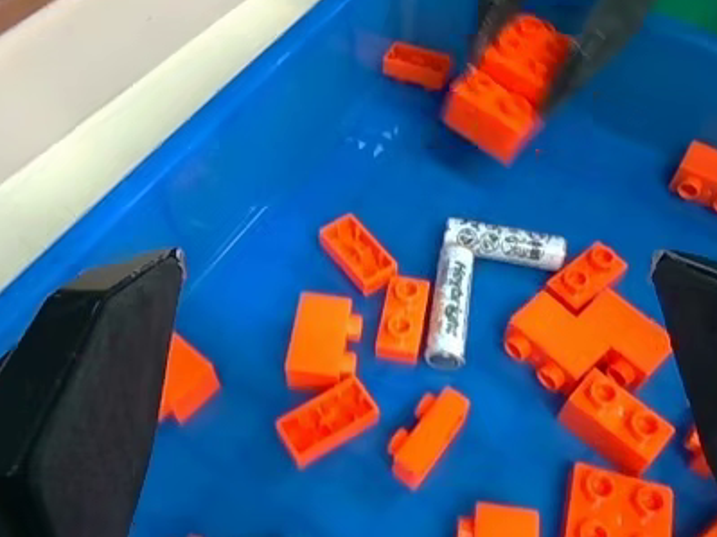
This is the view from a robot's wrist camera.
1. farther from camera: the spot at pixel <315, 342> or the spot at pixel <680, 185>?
The farther one is the spot at pixel <680, 185>.
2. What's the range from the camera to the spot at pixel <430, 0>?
Maybe 0.306 metres.
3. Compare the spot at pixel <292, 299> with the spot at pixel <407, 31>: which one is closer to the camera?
Pretty sure it's the spot at pixel <292, 299>.
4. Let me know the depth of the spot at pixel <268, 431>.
I'd estimate 0.227 metres.
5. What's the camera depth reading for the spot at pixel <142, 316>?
The spot at pixel <142, 316> sits about 0.085 metres away.
